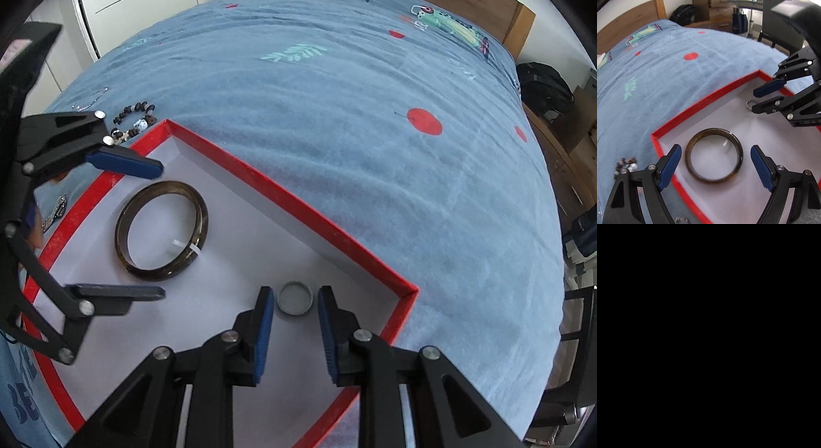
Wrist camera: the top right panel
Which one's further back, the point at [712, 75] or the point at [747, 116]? The point at [712, 75] is more distant.
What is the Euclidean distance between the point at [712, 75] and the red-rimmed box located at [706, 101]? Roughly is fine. Roughly 10 cm.
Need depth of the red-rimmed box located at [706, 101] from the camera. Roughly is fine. Its depth is about 14 cm.
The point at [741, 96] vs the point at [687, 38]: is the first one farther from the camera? no
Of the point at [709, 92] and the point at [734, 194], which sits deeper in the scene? The point at [709, 92] is farther.
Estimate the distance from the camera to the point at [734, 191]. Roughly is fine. Roughly 10 cm from the viewpoint.
